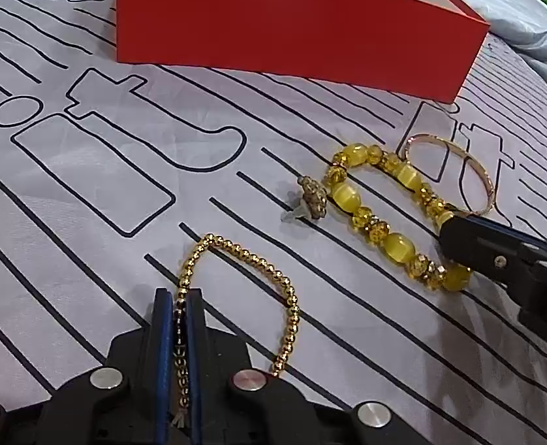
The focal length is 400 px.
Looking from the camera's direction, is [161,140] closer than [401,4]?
Yes

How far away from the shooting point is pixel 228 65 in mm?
214

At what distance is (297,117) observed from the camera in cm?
20.3

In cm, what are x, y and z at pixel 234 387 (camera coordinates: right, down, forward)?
(-0.7, 3.4, 7.9)

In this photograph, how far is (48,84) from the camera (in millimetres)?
174

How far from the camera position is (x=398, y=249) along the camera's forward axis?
16.3 centimetres

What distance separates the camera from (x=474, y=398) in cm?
13.5

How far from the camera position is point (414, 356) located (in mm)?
139

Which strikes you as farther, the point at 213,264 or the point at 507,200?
the point at 507,200

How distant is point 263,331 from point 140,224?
0.059 m

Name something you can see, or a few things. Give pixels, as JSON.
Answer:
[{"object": "gold bead bracelet", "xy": [269, 288]}]

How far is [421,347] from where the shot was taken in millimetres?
142

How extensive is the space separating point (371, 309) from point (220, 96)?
4.99 inches

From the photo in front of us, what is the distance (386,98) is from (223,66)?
10.3 centimetres

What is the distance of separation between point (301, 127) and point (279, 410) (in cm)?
15.1

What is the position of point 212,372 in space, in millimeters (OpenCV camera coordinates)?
(-12, 33, 85)

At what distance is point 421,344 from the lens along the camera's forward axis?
0.143 m

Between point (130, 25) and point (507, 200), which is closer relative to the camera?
point (130, 25)
